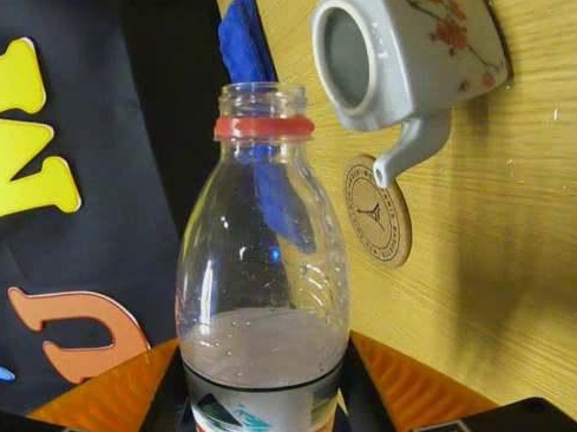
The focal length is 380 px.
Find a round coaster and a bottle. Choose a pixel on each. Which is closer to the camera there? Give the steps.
Round coaster: at (376, 204), depth ≈ 26.1 cm
Bottle: at (261, 285), depth ≈ 9.5 cm
Comparison: 9.5 < 26.1
Closer to the camera: bottle
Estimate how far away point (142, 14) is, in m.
0.53
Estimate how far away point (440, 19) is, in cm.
10.1
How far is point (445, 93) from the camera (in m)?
0.10
